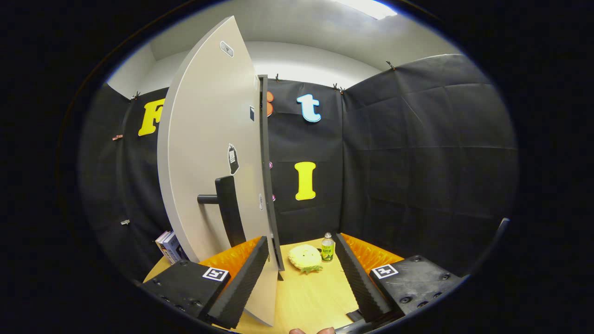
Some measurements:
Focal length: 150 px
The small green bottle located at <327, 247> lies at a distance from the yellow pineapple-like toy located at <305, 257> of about 13.1 cm.
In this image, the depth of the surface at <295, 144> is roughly 101.7 cm.
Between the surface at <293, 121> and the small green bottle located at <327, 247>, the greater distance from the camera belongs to the surface at <293, 121>.
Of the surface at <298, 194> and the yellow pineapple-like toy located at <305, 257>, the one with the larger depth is the surface at <298, 194>.
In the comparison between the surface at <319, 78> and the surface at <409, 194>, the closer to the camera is the surface at <409, 194>.
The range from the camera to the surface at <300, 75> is 102.3 cm.
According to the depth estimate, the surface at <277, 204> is 99.8 cm from the camera.
